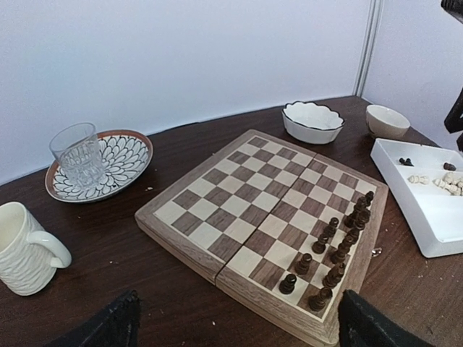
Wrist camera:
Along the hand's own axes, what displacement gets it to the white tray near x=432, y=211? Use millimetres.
Right 351 millimetres, then down 106 millimetres, then forward 231 millimetres.
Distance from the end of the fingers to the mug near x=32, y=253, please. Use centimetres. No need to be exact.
27 centimetres.
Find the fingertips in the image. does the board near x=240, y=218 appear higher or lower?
Higher.
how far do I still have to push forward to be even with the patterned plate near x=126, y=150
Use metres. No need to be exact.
0.36 metres.
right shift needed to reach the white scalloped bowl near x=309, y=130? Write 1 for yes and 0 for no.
1
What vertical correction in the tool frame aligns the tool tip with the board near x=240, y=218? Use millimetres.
Down 84 millimetres.
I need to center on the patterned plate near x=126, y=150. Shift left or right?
Left.
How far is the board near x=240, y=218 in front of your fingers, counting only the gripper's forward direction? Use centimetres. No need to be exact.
20 centimetres.
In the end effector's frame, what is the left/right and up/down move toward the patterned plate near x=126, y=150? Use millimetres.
Left 223 millimetres, then down 39 millimetres.
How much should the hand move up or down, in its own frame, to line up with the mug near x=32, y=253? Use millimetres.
Down 77 millimetres.
